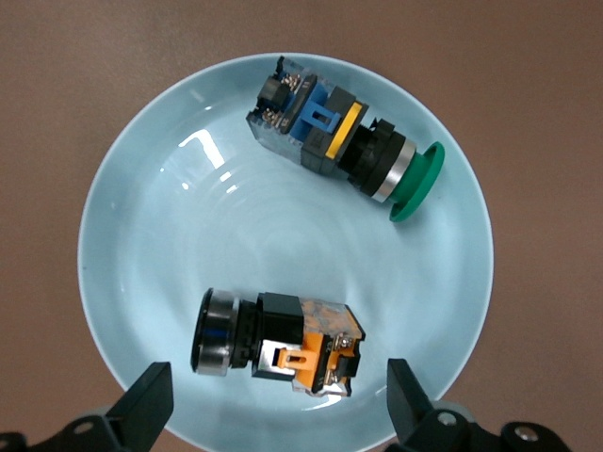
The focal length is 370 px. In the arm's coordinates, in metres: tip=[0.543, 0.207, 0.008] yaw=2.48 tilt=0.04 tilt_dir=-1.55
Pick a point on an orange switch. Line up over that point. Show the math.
Orange switch: pixel (277, 341)
Going straight down, the gripper lands at: (284, 352)
Error right in the picture ≈ 0.001 m
Error up in the picture ≈ 0.021 m
Picture right, in the arm's axes = (cos(yaw), sin(yaw)) = (cos(2.48), sin(2.48)) = (-0.789, 0.614)
Picture up, in the arm's axes = (-sin(yaw), cos(yaw)) = (-0.614, -0.789)
Move = error right × picture right + error up × picture up = 0.001 × (-0.789, 0.614) + 0.021 × (-0.614, -0.789) = (-0.014, -0.016) m
Goal = tip + move = (0.543, 0.207) + (-0.014, -0.016) = (0.529, 0.191) m
Length of the move = √((-0.014)² + (-0.016)²) = 0.021 m
Lined up to begin with (within 0.02 m)? 0.021 ≥ 0.02, so no
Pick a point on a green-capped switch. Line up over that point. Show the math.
Green-capped switch: pixel (343, 147)
Going straight down, the gripper lands at: (284, 352)
Error right in the picture ≈ 0.029 m
Error up in the picture ≈ 0.095 m
Picture right, in the arm's axes = (cos(yaw), sin(yaw)) = (cos(2.48), sin(2.48)) = (-0.789, 0.614)
Picture up, in the arm's axes = (-sin(yaw), cos(yaw)) = (-0.614, -0.789)
Move = error right × picture right + error up × picture up = 0.029 × (-0.789, 0.614) + 0.095 × (-0.614, -0.789) = (-0.081, -0.057) m
Goal = tip + move = (0.543, 0.207) + (-0.081, -0.057) = (0.462, 0.150) m
Length of the move = √((-0.081)² + (-0.057)²) = 0.099 m
Lined up to begin with (within 0.02 m)? 0.099 ≥ 0.02, so no
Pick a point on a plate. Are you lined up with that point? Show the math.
Plate: pixel (170, 245)
Going straight down, the gripper lands at: (284, 352)
Error right in the picture ≈ -0.054 m
Error up in the picture ≈ 0.055 m
Picture right, in the arm's axes = (cos(yaw), sin(yaw)) = (cos(2.48), sin(2.48)) = (-0.789, 0.614)
Picture up, in the arm's axes = (-sin(yaw), cos(yaw)) = (-0.614, -0.789)
Move = error right × picture right + error up × picture up = -0.054 × (-0.789, 0.614) + 0.055 × (-0.614, -0.789) = (0.009, -0.077) m
Goal = tip + move = (0.543, 0.207) + (0.009, -0.077) = (0.552, 0.130) m
Length of the move = √(0.009² + (-0.077)²) = 0.078 m
Lined up (within 0.02 m)? 0.078 ≥ 0.02, so no
